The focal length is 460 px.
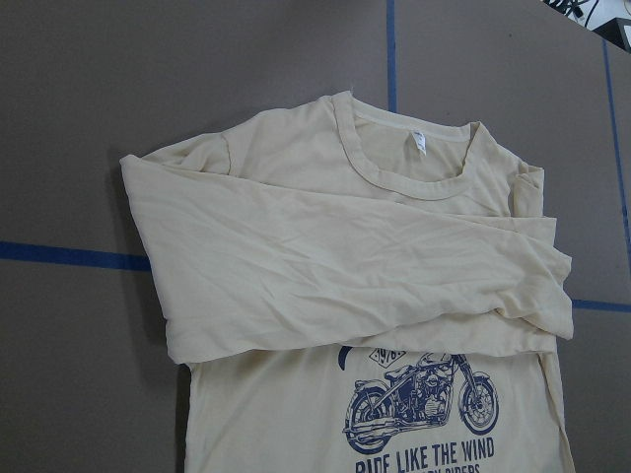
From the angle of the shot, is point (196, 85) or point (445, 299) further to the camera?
point (445, 299)

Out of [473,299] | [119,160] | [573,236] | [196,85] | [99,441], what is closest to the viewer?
[99,441]

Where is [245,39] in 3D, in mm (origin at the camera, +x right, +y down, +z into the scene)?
(-58, -162, 373)

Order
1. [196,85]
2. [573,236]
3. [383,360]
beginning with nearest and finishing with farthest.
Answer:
[196,85] < [383,360] < [573,236]

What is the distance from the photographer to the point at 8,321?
0.259m

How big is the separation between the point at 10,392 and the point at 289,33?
1.095ft

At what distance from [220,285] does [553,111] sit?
498mm

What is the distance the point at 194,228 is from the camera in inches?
12.36

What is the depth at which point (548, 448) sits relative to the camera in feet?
1.508

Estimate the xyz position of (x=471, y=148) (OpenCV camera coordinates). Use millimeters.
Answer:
(164, -96, 484)

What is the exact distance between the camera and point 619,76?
69.2cm

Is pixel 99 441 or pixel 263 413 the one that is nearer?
pixel 99 441

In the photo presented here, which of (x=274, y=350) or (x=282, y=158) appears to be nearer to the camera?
(x=274, y=350)

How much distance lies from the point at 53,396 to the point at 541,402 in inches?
17.31

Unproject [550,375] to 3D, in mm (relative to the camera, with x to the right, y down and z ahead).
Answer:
(243, 142, 474)

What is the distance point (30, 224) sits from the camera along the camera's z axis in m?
0.273

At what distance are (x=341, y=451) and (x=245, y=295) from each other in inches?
5.71

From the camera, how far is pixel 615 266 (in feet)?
1.928

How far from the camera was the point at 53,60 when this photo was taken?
0.976 ft

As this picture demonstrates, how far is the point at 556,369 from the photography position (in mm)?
479

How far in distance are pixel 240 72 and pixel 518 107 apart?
351mm

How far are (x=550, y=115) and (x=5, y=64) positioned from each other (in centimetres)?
57.2

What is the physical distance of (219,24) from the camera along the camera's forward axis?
1.194 feet
